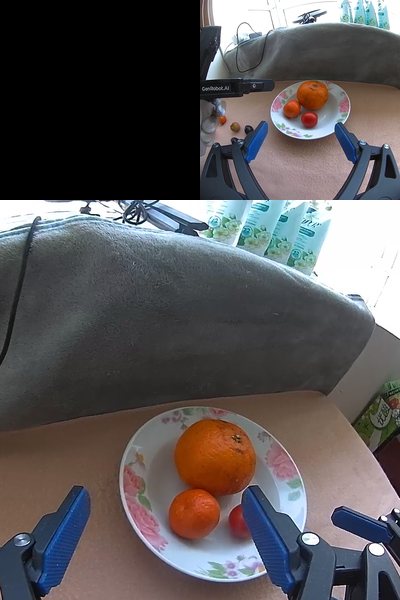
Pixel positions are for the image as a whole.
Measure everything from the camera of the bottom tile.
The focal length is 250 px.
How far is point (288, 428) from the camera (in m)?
0.315
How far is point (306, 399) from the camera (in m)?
0.369
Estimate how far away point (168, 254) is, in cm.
15.4
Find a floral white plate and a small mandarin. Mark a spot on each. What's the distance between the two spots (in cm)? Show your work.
Floral white plate: pixel (291, 502), depth ≈ 21.4 cm
Small mandarin: pixel (194, 512), depth ≈ 18.1 cm
Difference across the image ≈ 10.3 cm
Depth difference = 21.4 − 18.1 = 3.3 cm
Total distance = √(difference across the image² + depth difference²) = √(10.3² + 3.3²) = 10.8 cm
